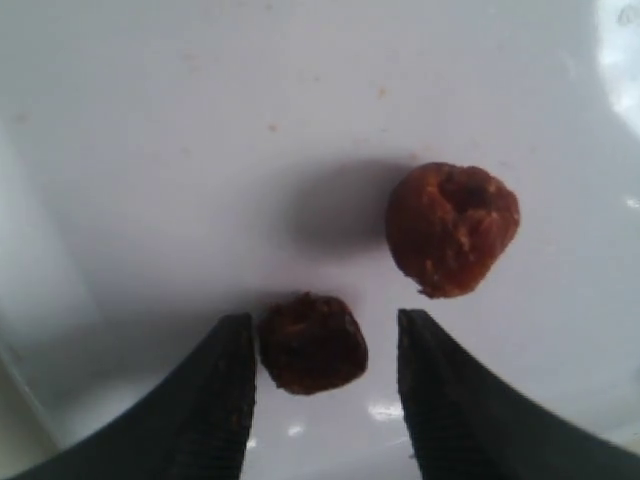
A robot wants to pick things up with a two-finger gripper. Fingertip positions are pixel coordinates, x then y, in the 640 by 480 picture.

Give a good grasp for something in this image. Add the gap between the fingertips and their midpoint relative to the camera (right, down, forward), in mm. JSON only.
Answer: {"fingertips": [[317, 209], [544, 214]], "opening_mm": 56, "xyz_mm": [27, -1, 113]}

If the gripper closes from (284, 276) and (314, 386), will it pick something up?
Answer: Yes

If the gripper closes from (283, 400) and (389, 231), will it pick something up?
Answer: No

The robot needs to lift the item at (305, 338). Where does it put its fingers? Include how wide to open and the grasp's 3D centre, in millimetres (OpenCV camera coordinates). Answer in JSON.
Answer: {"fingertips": [[265, 229], [333, 418]], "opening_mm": 63, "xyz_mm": [-4, 29, 124]}

